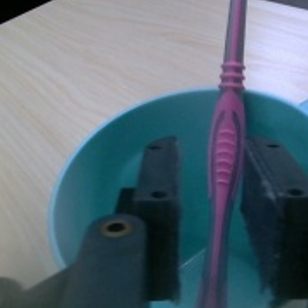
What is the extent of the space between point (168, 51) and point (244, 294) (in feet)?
0.839

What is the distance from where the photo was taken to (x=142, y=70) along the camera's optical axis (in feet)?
1.152

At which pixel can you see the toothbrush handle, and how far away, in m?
[231, 68], 0.104 m

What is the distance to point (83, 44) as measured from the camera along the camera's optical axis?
41.7cm

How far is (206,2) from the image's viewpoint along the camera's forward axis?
1.405ft

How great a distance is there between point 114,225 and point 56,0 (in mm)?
533

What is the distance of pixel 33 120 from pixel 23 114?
0.64 inches

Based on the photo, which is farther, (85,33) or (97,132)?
(85,33)

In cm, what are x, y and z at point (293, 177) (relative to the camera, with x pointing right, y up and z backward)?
(2.9, -0.5, -7.8)

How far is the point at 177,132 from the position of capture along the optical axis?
0.141 meters

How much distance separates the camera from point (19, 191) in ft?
0.887

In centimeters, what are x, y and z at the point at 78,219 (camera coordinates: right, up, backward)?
(-2.4, -2.1, -12.3)

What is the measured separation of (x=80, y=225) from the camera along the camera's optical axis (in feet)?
0.404

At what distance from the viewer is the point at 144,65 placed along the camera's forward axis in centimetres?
35.8

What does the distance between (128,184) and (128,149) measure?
1.3 cm

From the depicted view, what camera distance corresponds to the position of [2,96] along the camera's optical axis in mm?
374

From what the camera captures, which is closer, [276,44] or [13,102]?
[276,44]

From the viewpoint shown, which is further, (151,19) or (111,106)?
(151,19)
